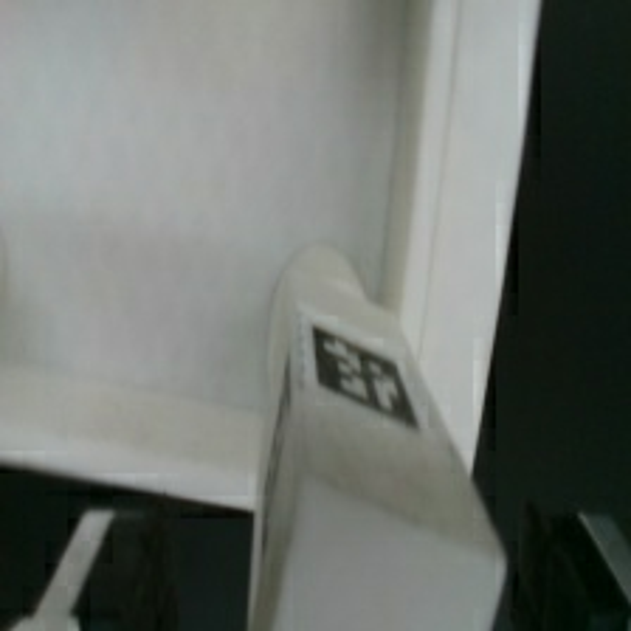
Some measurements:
Operator: From the camera, how far is pixel (18,74)? No need to be exact.
Robot: 130 mm or so.
Operator: How much farther into the scene does pixel (57,519) lie than pixel (392,404)? No need to be exact.
Robot: 68 mm behind.
Operator: Looking at this photo, what's the depth of pixel (161,139)? No need to be exact.
Robot: It's 136 mm away.
Operator: Distance of pixel (100,404) from the lens? No need to be exact.
Robot: The depth is 143 mm.
Operator: How far do you reckon pixel (161,139) is from pixel (184,452)? No need to be exact.
Robot: Roughly 55 mm in a straight line.
Operator: Say the depth of pixel (184,452). No need to be exact.
Robot: 139 mm, roughly.
Operator: Estimate depth: pixel (167,32). No need to be exact.
Robot: 132 mm from the camera.
